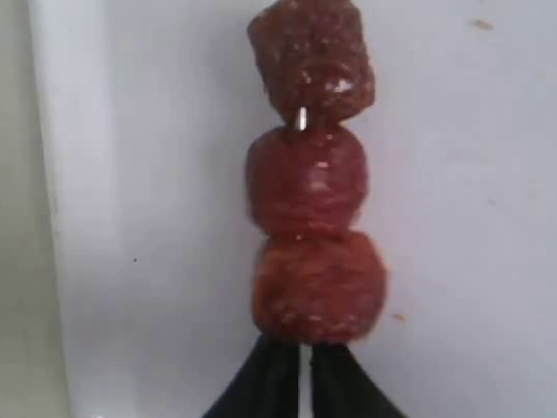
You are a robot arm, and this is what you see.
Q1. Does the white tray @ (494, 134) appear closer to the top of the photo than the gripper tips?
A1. Yes.

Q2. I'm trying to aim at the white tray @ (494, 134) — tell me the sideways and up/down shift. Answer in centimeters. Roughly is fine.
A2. Go 4cm right and 5cm up.

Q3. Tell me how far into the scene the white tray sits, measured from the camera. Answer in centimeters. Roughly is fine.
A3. Maybe 11cm.

